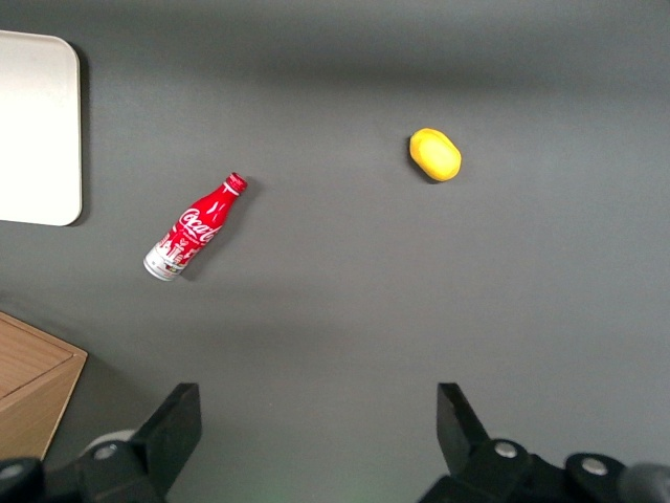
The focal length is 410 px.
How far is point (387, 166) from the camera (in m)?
0.597
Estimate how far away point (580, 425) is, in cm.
67.0
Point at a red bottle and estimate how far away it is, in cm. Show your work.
Location: (199, 224)
Edges: (153, 274), (241, 177)
Size in the image = √((241 − 153)² + (274 − 177)²) = 131 px
Physical size ≈ 19.1 cm
Distance = focal length × physical size / size in the image = 410 × 19.1 / 131 = 59.8 cm
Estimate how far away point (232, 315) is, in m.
0.642
